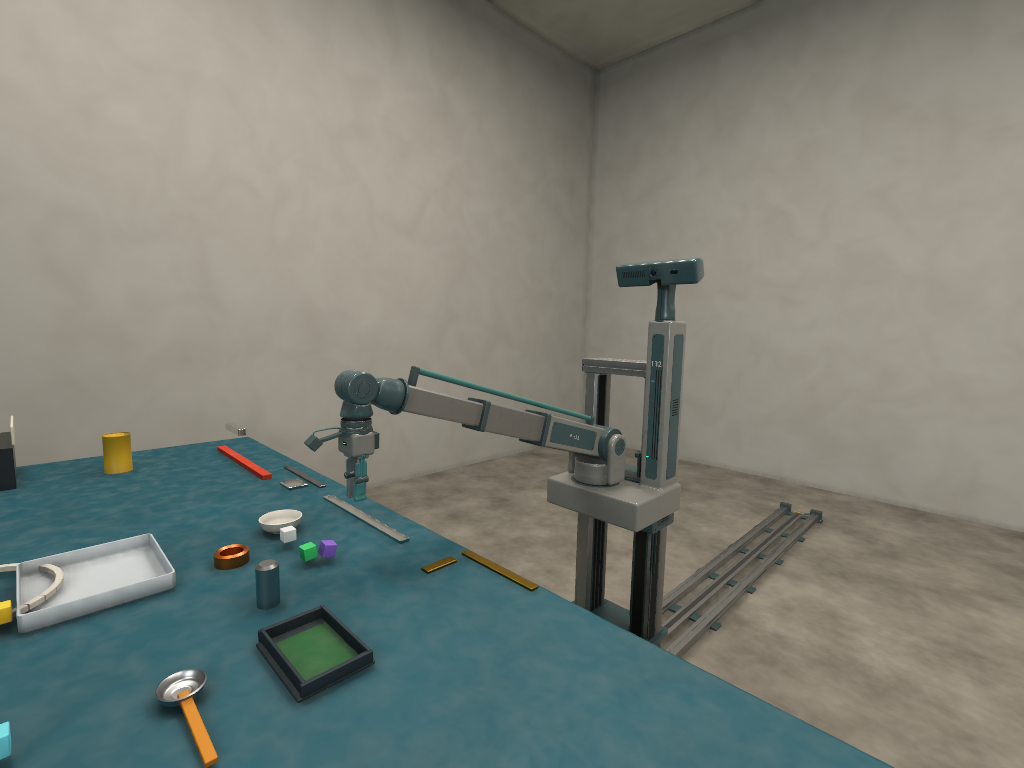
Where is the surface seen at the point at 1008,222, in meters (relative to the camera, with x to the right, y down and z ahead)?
(3.355, -1.091, 3.316)

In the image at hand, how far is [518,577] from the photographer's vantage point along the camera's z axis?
101.9 cm

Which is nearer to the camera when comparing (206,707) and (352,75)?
(206,707)

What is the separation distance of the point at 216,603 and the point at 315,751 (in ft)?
1.448

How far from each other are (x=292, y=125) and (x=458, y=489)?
2890mm

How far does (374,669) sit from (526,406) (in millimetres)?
4502

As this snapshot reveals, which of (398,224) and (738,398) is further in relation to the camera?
(738,398)

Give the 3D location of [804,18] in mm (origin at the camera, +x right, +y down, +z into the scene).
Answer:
(2423, -3028, 4064)

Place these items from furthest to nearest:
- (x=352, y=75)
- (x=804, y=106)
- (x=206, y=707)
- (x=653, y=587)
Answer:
(x=804, y=106)
(x=352, y=75)
(x=653, y=587)
(x=206, y=707)

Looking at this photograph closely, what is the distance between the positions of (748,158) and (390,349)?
3618 millimetres

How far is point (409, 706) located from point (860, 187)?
15.592 ft

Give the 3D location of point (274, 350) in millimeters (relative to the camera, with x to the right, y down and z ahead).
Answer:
(-1627, -230, 3361)

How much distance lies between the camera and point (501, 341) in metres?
4.879

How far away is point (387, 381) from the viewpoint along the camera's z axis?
1053mm

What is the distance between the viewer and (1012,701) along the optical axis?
1.797m

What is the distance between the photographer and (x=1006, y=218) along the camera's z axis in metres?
3.321

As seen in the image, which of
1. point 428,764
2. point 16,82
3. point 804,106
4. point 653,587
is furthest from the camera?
point 804,106

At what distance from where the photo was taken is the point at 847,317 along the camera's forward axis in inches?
157.18

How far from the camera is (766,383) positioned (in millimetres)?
4460

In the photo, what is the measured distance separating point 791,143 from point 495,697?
4.927m

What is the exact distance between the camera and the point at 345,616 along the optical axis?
2.895ft

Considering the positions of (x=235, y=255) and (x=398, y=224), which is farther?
(x=398, y=224)

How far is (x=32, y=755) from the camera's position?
1.933ft
